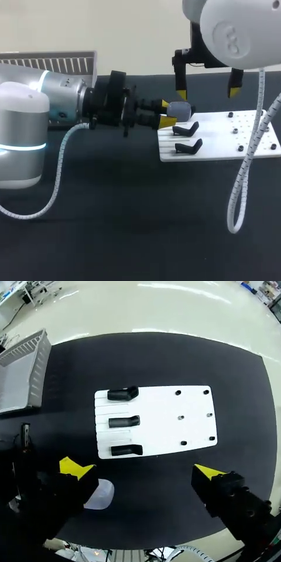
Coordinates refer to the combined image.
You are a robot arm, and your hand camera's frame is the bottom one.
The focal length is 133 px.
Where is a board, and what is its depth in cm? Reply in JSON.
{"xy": [163, 409], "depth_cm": 30.6}
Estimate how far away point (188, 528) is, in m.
0.28
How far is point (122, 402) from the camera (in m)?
0.30
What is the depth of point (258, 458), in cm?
33.1
